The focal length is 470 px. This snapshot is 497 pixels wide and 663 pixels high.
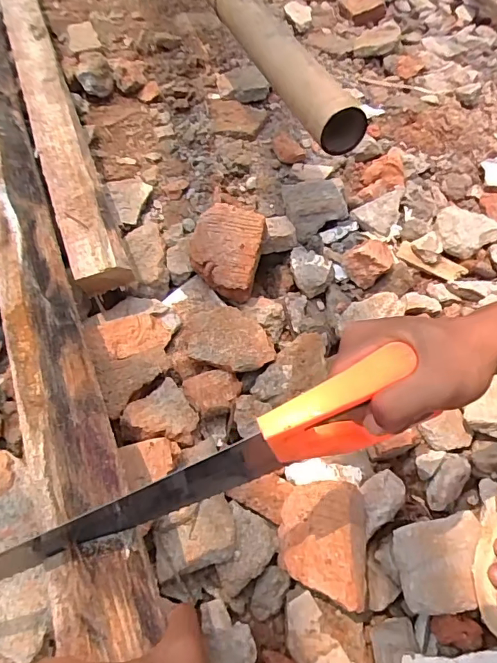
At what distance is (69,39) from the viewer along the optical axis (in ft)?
2.557

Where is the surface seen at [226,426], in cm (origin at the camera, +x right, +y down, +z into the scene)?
(-2.3, 10.3, 51.1)

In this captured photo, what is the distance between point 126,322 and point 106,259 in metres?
0.075

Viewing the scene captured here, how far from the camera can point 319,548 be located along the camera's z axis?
1.347 ft

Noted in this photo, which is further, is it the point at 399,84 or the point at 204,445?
the point at 399,84

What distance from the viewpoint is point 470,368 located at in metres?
0.267

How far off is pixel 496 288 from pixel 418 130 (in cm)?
29.9

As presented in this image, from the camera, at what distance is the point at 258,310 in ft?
1.814

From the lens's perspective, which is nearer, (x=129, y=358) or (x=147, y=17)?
(x=129, y=358)

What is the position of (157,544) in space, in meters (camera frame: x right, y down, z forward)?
(-0.083, 0.195, 0.434)

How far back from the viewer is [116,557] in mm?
320

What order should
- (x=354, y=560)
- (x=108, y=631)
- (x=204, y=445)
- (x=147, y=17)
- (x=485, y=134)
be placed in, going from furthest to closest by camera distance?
(x=147, y=17) → (x=485, y=134) → (x=204, y=445) → (x=354, y=560) → (x=108, y=631)

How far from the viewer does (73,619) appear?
29.5 centimetres

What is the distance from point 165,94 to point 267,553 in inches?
26.52

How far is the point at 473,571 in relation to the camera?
1.393 feet

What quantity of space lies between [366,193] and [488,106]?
351mm

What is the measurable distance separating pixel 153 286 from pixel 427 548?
395 millimetres

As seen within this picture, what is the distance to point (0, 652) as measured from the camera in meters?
0.367

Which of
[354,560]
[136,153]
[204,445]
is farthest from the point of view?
[136,153]

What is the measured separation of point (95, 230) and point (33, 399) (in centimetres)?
21.0

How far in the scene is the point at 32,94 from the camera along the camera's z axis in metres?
0.637

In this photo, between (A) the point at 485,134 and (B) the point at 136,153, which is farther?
(A) the point at 485,134

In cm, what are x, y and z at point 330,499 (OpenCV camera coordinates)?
(7.4, 15.1, 42.3)
